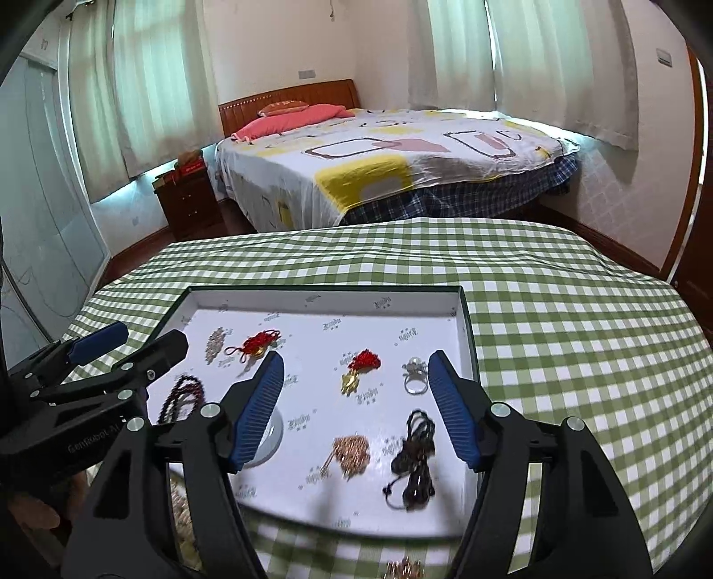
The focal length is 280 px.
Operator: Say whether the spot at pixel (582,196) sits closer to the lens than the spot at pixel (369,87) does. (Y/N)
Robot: Y.
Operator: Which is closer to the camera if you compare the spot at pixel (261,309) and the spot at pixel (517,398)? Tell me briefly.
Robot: Pretty sure it's the spot at pixel (517,398).
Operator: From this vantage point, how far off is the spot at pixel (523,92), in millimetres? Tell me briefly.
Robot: That's 1016 millimetres.
